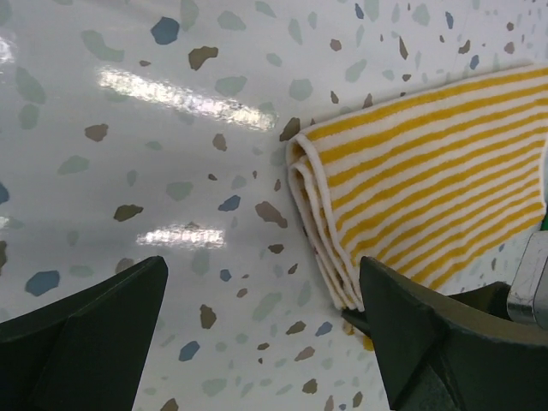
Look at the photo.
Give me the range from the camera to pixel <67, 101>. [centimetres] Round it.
Approximately 16 centimetres
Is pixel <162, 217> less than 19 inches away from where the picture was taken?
Yep
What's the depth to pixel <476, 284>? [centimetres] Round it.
Approximately 43 centimetres
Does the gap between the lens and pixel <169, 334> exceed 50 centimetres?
Nope
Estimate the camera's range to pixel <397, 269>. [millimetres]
Approximately 308 millimetres
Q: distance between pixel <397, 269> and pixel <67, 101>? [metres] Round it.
Approximately 0.28 metres
